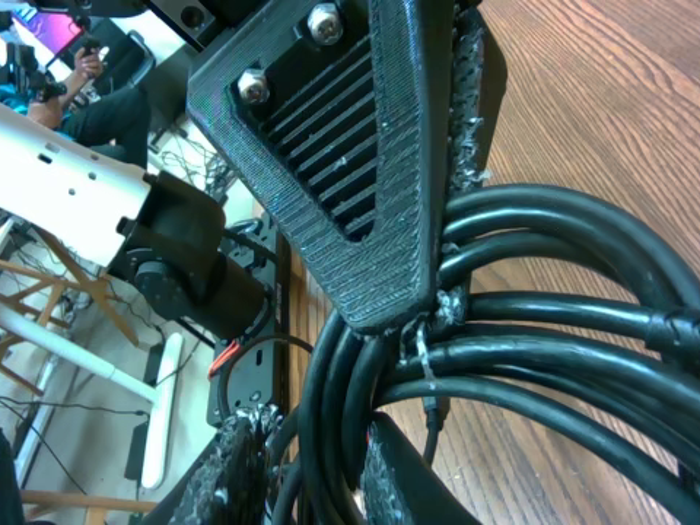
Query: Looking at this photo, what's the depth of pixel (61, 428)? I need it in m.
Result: 2.091 m
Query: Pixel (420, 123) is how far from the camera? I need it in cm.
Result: 7.9 cm
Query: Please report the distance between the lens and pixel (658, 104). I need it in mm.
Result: 366 mm
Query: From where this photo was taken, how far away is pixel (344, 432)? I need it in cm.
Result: 8.6 cm
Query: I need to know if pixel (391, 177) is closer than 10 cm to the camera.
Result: yes
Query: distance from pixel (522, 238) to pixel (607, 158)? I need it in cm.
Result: 33.6 cm
